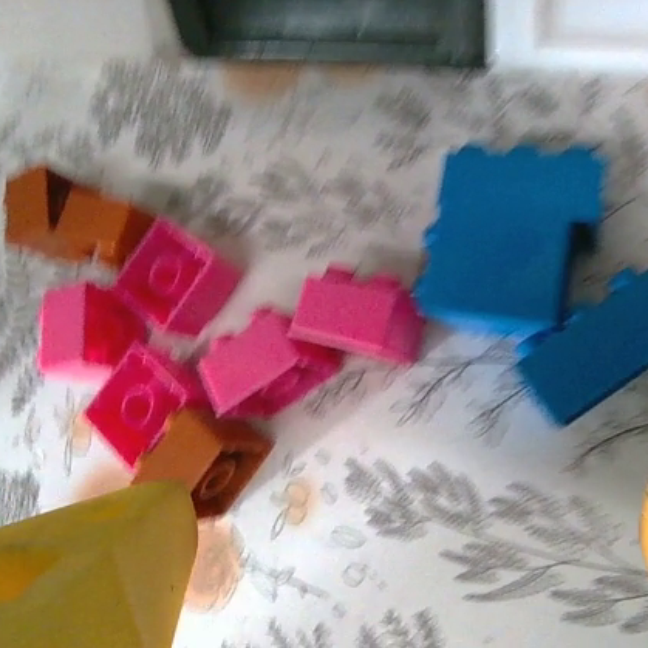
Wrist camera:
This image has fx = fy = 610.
**Suppose the image were accidentally flipped horizontally. Would the pink brick at (175, 279) then show up to the right or left of the blue brick at (614, 339)?**
right

**Suppose the picture is rotated 270 degrees clockwise. Is the orange-brown brick at (212, 455) then in the top or bottom half?**
bottom

**Working left-to-right across the frame, which of the pink brick at (175, 279) and the blue brick at (614, 339) gets handled last, the pink brick at (175, 279) or the blue brick at (614, 339)?**
the blue brick

**Which half of the photo could you skip when looking for the orange-brown brick at (212, 455), right or left?**
right

